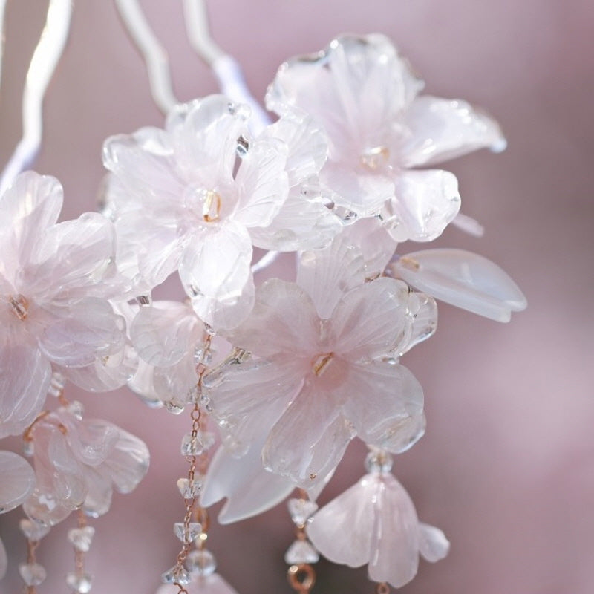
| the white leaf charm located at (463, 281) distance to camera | 16.0 cm |
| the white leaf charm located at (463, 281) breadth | 0.6 cm |
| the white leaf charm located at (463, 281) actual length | 1.6 cm |
